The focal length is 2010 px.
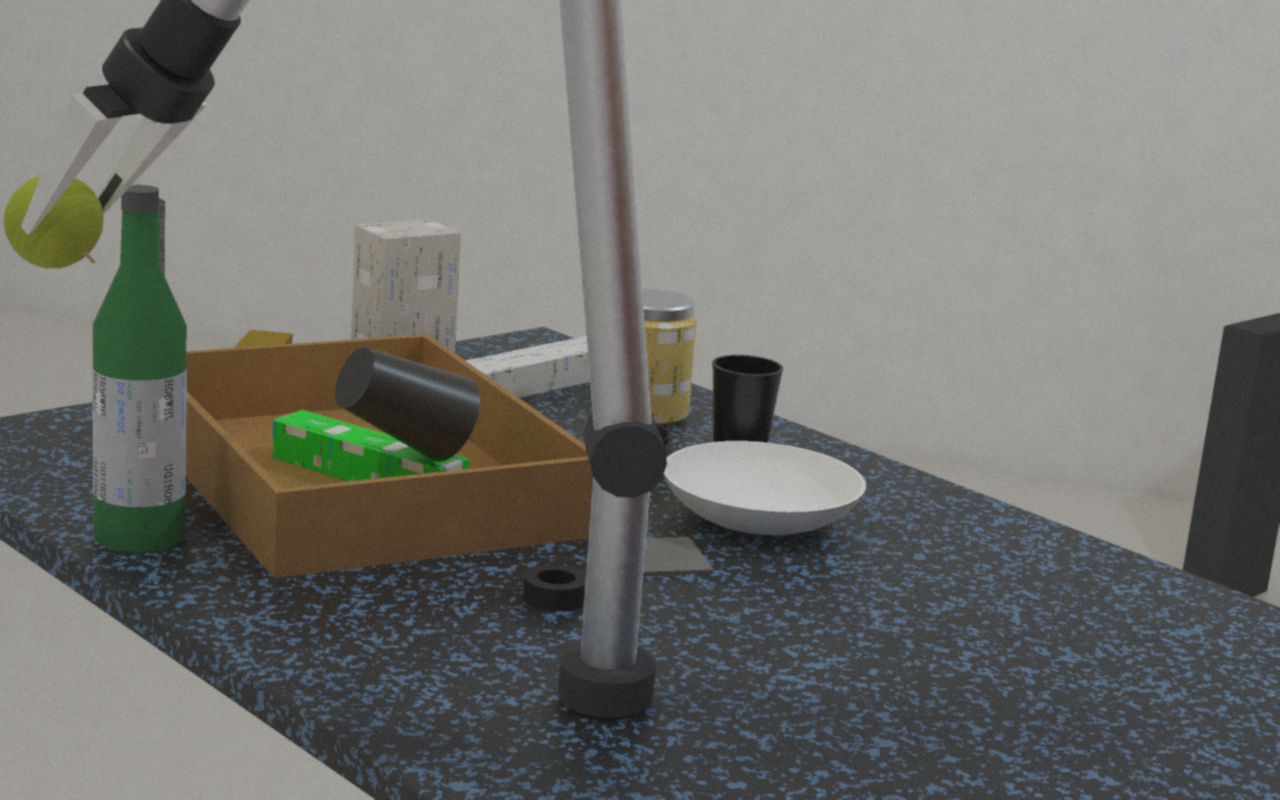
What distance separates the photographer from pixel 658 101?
480.7 cm

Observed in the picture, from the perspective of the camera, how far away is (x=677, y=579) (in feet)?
5.623

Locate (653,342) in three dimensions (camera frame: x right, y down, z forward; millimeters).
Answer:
(14, -59, 2070)

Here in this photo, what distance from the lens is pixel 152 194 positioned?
162.0 cm

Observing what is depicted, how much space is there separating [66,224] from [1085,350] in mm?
3647

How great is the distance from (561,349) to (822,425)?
2739 millimetres

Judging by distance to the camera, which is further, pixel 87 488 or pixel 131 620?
pixel 87 488

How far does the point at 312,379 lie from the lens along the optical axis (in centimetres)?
204.6

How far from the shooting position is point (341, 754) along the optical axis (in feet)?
4.583

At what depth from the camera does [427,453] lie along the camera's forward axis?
1.807 m

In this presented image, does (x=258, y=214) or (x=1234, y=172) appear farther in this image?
(x=258, y=214)

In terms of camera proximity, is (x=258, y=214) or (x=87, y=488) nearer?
(x=87, y=488)

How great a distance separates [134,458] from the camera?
65.23 inches

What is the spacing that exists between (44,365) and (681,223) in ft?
5.352

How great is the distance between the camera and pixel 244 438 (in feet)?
6.442

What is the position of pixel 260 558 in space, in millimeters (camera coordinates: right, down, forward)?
(-317, 132, 1680)

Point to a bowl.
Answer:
(763, 486)

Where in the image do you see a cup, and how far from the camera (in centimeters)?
[409, 401], 176.3 centimeters

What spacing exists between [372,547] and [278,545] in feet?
0.273
